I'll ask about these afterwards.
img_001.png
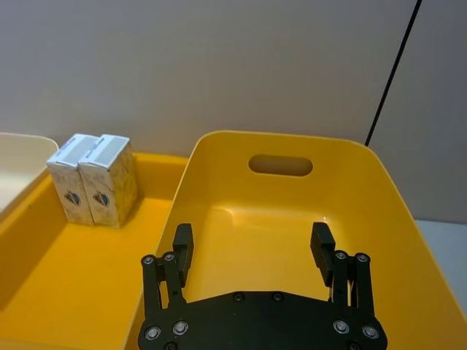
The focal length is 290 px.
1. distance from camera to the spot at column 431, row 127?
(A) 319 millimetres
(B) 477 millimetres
A
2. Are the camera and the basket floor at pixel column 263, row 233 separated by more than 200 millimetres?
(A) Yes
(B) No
A
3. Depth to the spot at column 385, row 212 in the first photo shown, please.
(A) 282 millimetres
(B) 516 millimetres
A
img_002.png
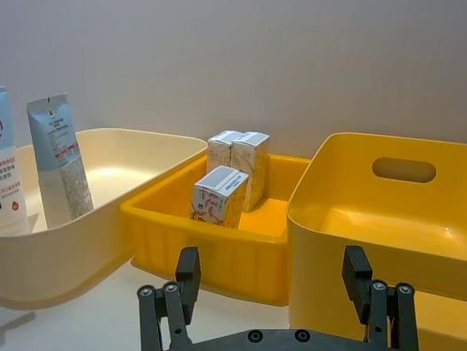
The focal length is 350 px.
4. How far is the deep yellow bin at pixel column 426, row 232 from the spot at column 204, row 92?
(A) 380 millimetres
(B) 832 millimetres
A
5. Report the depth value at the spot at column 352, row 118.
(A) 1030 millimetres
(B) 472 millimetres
B
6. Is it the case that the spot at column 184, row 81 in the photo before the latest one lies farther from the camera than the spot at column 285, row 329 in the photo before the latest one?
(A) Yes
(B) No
A
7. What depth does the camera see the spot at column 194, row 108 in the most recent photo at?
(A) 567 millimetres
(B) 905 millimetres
A
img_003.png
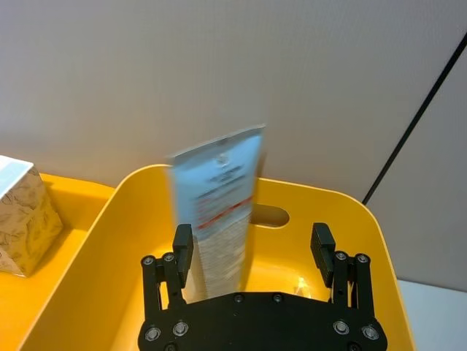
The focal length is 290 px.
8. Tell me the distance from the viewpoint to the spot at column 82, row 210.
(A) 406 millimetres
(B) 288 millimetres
B
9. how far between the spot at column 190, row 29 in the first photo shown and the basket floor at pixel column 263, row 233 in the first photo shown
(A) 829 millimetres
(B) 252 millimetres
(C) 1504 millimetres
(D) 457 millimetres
B
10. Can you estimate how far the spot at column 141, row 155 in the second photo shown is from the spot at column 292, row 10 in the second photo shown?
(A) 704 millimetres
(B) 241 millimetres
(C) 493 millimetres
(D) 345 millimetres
D
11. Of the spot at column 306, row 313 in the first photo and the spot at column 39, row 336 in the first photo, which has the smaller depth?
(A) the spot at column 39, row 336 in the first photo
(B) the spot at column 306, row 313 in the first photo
B
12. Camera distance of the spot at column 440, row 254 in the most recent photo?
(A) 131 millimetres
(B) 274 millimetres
B
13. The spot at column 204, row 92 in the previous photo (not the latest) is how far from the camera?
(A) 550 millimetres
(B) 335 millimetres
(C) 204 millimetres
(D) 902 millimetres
A
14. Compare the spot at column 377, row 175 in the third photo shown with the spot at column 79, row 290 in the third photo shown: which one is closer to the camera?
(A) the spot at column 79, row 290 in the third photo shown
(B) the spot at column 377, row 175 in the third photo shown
A
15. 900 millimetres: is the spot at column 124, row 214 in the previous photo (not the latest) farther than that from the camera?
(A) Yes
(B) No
B
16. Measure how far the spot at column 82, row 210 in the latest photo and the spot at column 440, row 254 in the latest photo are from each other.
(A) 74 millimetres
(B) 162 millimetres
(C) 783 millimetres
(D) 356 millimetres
D
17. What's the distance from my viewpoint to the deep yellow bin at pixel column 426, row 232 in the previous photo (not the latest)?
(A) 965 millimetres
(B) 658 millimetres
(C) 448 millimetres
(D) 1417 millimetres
C
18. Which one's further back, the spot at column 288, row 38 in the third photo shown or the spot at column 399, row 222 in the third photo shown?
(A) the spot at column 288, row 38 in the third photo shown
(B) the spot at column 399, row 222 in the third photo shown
B
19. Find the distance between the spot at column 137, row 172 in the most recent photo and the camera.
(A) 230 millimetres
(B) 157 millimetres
A
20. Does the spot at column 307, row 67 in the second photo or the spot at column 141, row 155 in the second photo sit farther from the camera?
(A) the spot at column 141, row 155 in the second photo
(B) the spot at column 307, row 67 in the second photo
A
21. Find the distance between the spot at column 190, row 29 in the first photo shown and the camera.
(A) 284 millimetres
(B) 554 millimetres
A
